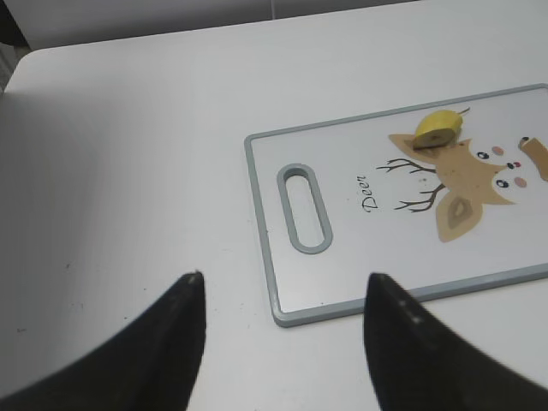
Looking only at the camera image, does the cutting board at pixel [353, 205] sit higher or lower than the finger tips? higher
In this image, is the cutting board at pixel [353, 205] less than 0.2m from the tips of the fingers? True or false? false
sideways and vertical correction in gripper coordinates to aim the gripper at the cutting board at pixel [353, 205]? 0.071m right, 0.084m down
